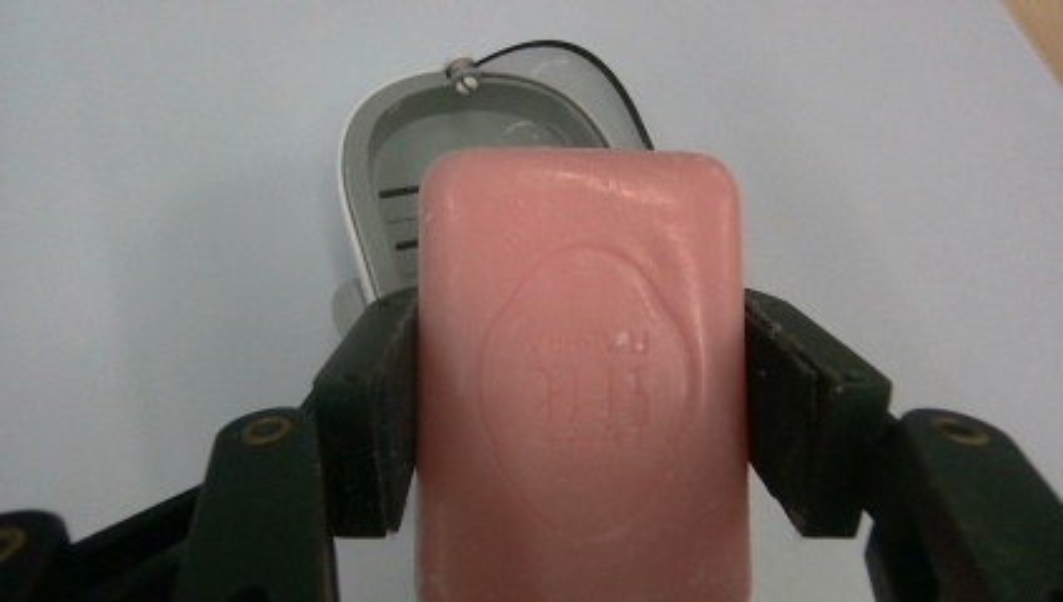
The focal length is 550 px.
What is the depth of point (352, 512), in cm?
6.8
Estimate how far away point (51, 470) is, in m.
0.166
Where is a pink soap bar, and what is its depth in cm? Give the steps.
Location: (580, 369)
Edges: (419, 374), (743, 374)
Size in pixels = 743 − 419 = 324 px
Real size ≈ 4.7 cm
Distance = focal length × real size ÷ size in pixels = 550 × 4.7 ÷ 324 = 8.0 cm
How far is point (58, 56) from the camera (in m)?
0.204
